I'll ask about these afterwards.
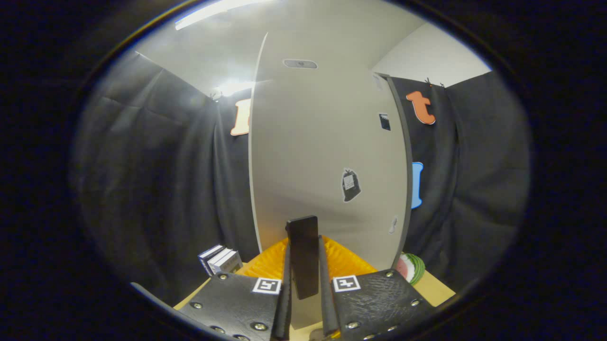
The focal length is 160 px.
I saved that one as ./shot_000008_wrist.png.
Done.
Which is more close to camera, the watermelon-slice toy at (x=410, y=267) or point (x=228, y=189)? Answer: The watermelon-slice toy at (x=410, y=267).
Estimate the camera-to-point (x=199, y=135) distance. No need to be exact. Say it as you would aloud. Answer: Seventy-six centimetres.
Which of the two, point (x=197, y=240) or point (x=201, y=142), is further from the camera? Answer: Point (x=201, y=142).
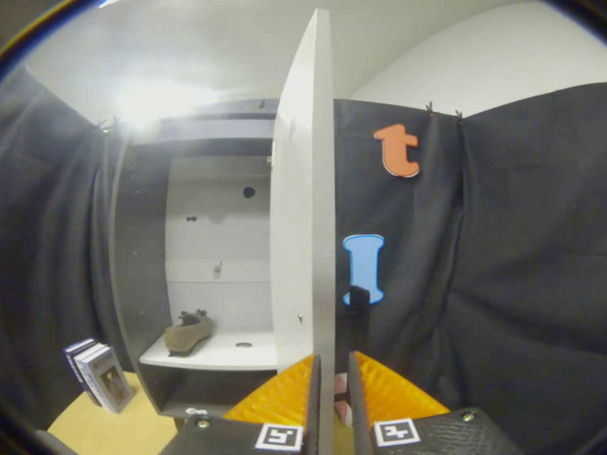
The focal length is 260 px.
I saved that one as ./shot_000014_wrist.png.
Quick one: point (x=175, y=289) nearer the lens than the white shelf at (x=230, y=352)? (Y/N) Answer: N.
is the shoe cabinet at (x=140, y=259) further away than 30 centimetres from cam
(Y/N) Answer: Y.
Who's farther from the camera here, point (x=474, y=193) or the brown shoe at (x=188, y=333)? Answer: Point (x=474, y=193).
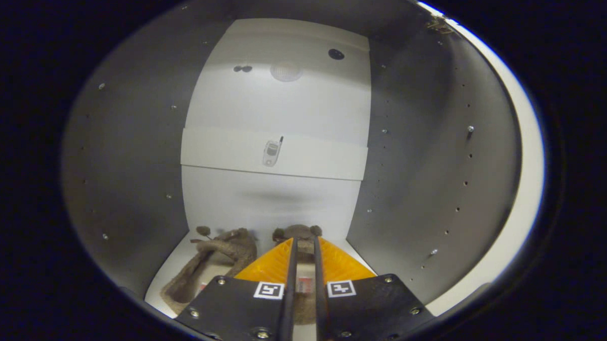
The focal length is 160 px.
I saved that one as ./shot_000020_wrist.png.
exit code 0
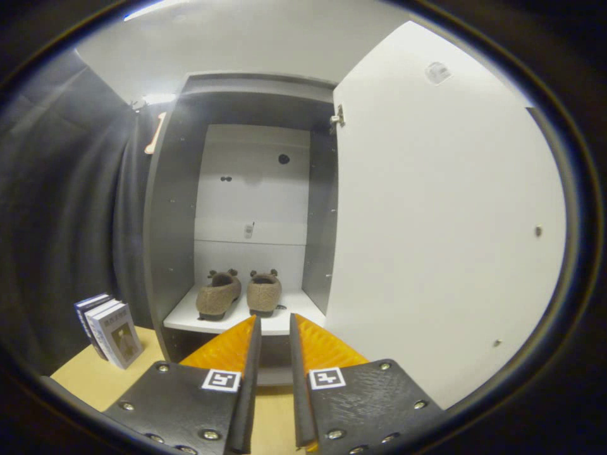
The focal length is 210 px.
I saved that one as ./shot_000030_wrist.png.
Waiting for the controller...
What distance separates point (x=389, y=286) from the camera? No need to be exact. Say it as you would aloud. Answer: Twenty-three centimetres.
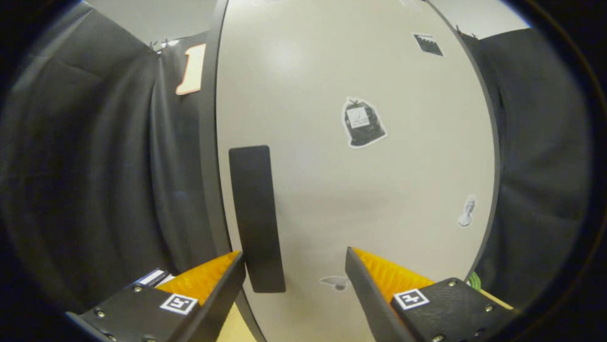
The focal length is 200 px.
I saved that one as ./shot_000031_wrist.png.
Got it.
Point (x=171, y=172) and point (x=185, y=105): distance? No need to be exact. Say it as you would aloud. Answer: Thirty-one centimetres.
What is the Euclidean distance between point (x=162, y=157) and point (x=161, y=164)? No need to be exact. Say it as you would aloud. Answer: Three centimetres.
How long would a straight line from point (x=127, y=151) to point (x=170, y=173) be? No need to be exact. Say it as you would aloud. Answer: Twenty-one centimetres.
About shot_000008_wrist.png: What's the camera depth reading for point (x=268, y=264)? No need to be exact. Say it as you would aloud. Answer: Nine centimetres.
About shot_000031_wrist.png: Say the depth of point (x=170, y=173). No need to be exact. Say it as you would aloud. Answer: Sixty-five centimetres.
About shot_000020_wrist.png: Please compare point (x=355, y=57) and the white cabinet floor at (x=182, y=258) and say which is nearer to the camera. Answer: The white cabinet floor at (x=182, y=258).
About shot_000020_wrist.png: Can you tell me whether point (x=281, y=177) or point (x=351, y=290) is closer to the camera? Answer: Point (x=351, y=290).
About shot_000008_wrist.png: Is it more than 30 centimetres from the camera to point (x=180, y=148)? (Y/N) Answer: Y.
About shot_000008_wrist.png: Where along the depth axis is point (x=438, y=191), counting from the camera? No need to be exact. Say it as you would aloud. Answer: Seventy-two centimetres.
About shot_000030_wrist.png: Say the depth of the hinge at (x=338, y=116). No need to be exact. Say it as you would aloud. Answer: Thirty-seven centimetres.
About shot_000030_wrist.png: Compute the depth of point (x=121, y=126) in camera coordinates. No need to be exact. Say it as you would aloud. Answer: Sixty centimetres.
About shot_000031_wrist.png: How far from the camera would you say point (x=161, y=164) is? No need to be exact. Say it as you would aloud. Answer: Sixty-four centimetres.
